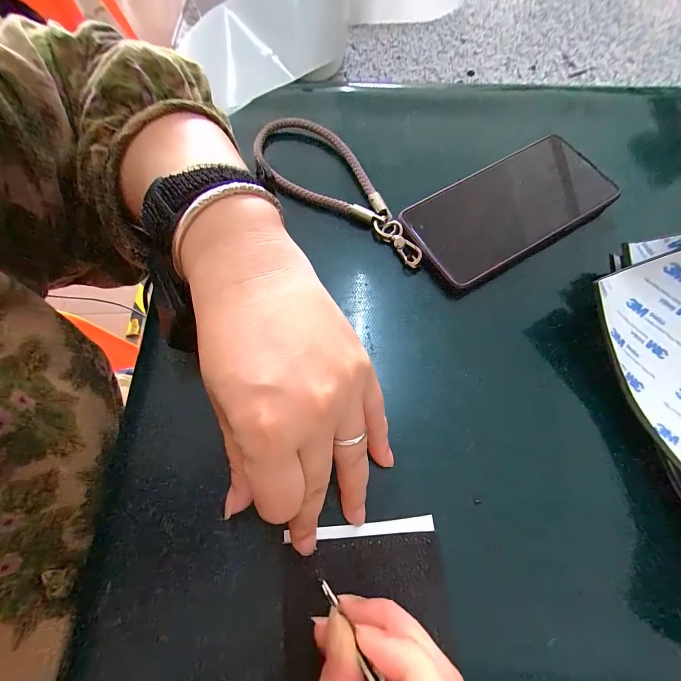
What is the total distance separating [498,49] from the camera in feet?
1.308

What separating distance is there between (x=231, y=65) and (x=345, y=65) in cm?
13.2

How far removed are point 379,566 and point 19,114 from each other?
31.1cm

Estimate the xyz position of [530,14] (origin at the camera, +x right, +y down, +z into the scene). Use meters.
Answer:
(0.247, -0.424, 0.420)

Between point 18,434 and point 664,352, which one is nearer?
point 18,434

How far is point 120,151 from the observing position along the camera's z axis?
0.183m

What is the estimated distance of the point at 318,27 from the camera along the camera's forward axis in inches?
15.76

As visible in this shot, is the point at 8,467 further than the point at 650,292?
No

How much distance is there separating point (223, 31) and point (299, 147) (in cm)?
12.4

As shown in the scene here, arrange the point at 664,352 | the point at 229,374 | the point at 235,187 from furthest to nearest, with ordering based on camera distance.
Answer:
the point at 664,352, the point at 235,187, the point at 229,374

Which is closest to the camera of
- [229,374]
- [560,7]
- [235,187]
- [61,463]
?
[229,374]

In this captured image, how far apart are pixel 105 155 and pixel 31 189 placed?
0.047 meters

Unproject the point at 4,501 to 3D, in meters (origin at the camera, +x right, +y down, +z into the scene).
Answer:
(-0.175, 0.084, 0.168)

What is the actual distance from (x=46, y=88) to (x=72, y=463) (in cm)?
21.0

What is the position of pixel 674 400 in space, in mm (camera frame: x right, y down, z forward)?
(200, 36, 193)

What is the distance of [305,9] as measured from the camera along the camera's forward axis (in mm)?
350

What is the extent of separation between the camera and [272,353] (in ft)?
0.417

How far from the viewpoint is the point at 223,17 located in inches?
10.80

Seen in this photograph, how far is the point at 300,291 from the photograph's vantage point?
147 mm

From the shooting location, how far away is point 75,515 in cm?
19.1

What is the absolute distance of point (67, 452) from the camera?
0.181 metres

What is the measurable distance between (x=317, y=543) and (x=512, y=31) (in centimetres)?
60.1
